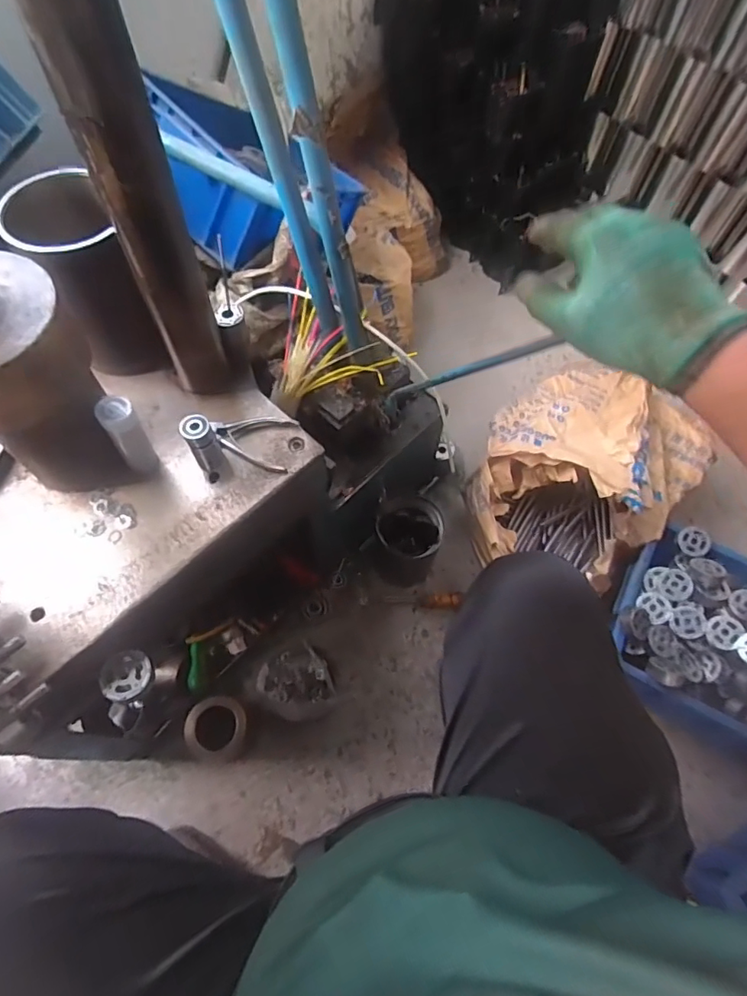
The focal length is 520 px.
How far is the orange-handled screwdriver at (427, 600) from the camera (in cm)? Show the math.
Edge pixels: (382, 601), (462, 601)
Actual size across the view ≈ 15.0 cm
Apparent size = 462 - 382 = 80 px
Distance = focal length * actual size / apparent size = 520 * 15.0 / 80 = 97.5 cm
